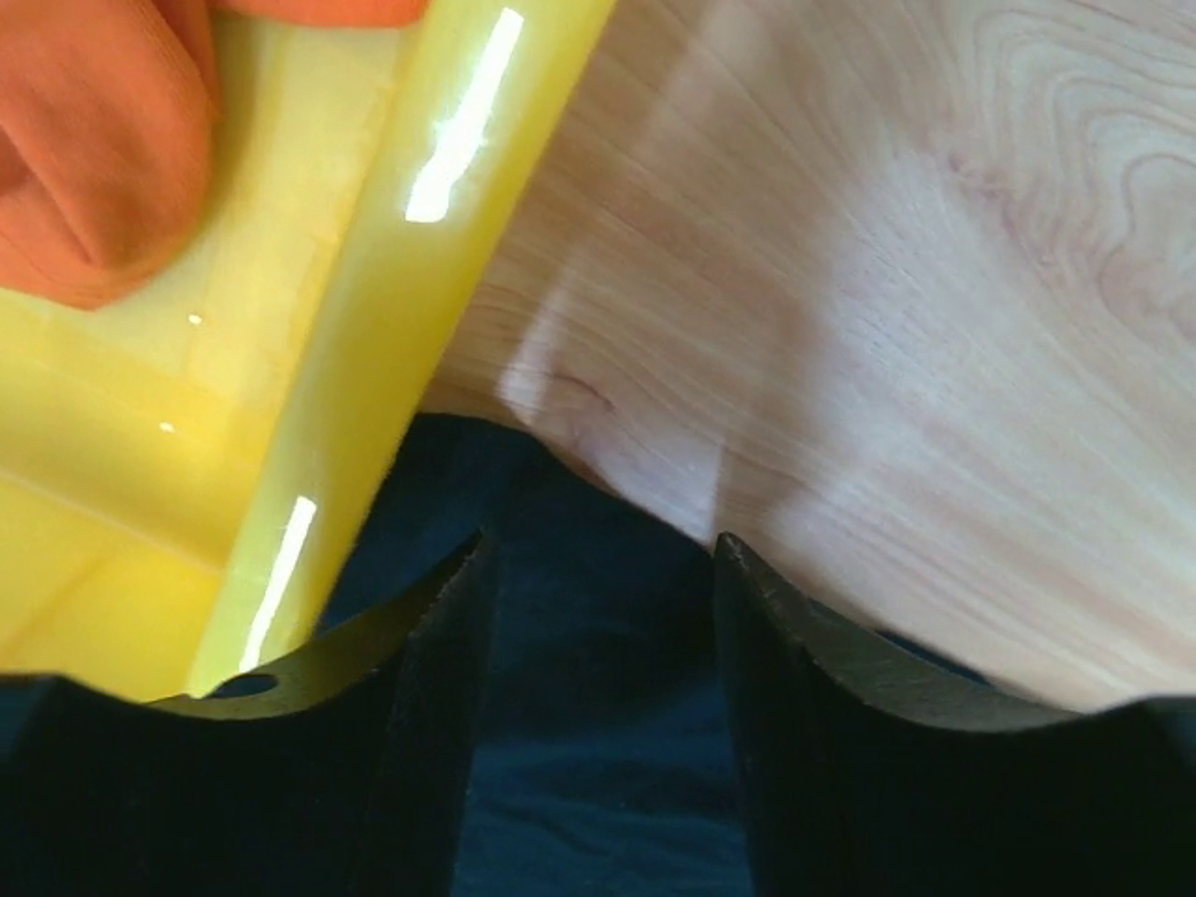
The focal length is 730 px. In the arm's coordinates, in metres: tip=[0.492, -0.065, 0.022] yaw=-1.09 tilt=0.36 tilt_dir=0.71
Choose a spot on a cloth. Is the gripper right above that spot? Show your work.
Cloth: at (109, 94)
Going straight down, the gripper lands at: (608, 531)
Error right in the image ~ -0.069 m
Error up in the image ~ 0.084 m
Image right, in the arm's axes = (cos(yaw), sin(yaw)) = (cos(-1.09), sin(-1.09)) = (0.462, -0.887)
Image up, in the arm's axes = (-sin(yaw), cos(yaw)) = (0.887, 0.462)
Move = error right * image right + error up * image up = -0.069 * (0.462, -0.887) + 0.084 * (0.887, 0.462) = (0.043, 0.100) m
Goal = tip + move = (0.492, -0.065) + (0.043, 0.100) = (0.535, 0.035) m
Length of the move = sqrt(0.043**2 + 0.100**2) = 0.109 m
Lined up (within 0.02 m)? 0.109 >= 0.02, so no
